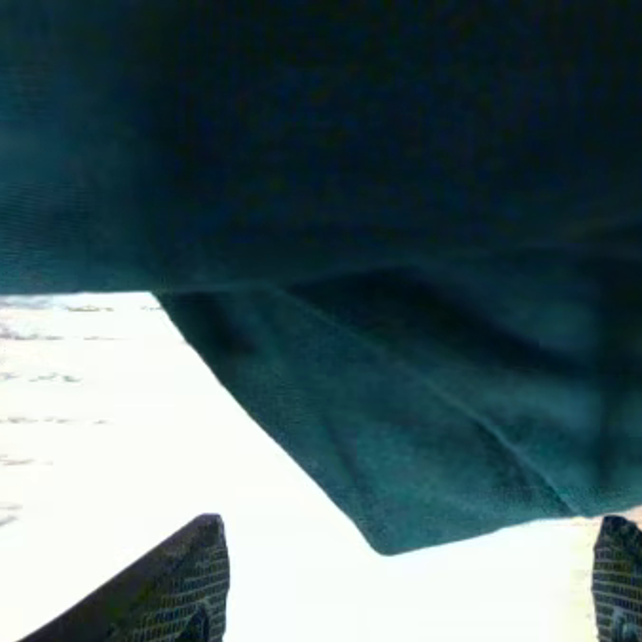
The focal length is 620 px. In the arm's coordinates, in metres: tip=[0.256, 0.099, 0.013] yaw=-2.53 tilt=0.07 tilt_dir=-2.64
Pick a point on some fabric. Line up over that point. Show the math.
Fabric: pixel (559, 247)
Spot straight below the gripper: (403, 468)
Offset right in the image: about 0.025 m
Offset up in the image: about 0.043 m
Image right, in the arm's axes = (cos(yaw), sin(yaw)) = (cos(-2.53), sin(-2.53)) = (-0.819, -0.574)
Image up, in the arm's axes = (-sin(yaw), cos(yaw)) = (0.574, -0.819)
Move = offset right * image right + offset up * image up = 0.025 * (-0.819, -0.574) + 0.043 * (0.574, -0.819) = (0.004, -0.050) m
Goal = tip + move = (0.256, 0.099) + (0.004, -0.050) = (0.260, 0.049) m
Distance to move = sqrt(0.004^2 + (-0.050)^2) = 0.050 m
Lined up to begin with (within 0.02 m)? 0.050 >= 0.02, so no
